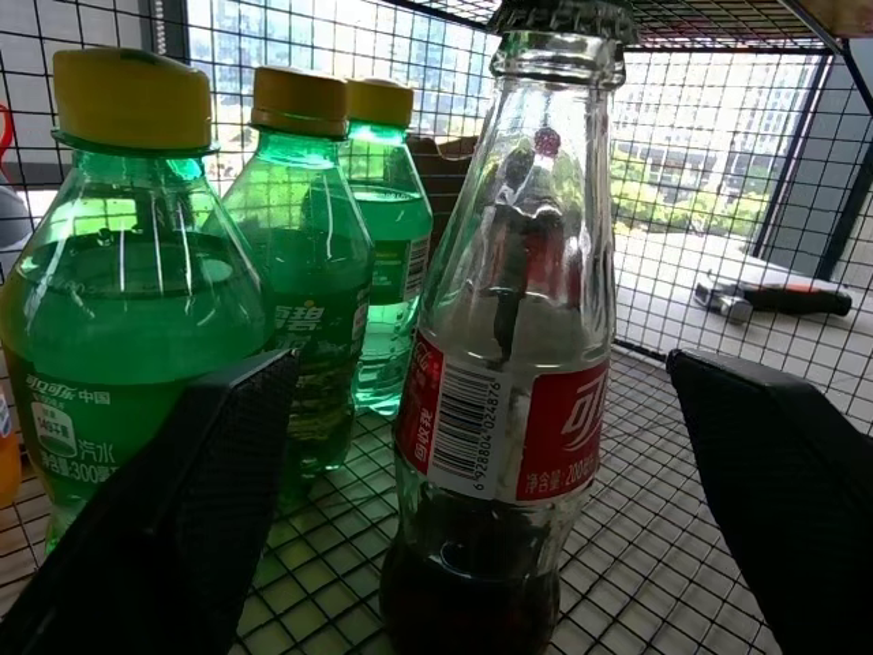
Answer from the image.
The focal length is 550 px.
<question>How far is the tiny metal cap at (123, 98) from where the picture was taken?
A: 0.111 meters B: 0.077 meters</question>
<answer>A</answer>
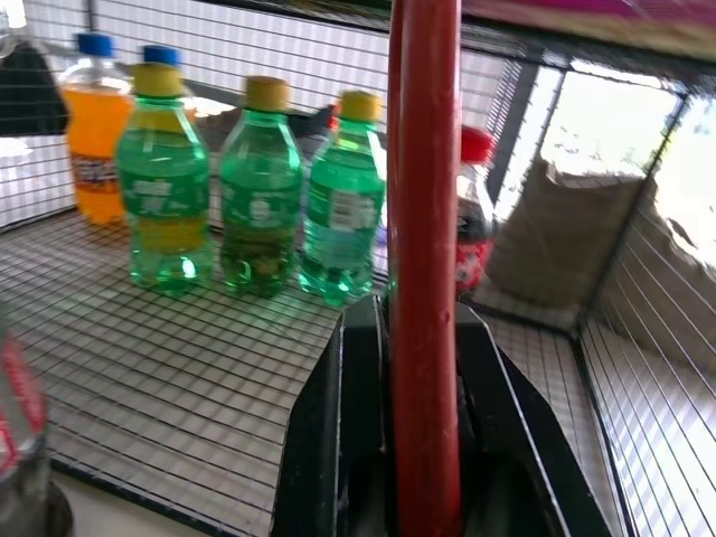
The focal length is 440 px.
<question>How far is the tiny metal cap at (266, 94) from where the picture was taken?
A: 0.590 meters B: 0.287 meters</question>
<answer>B</answer>
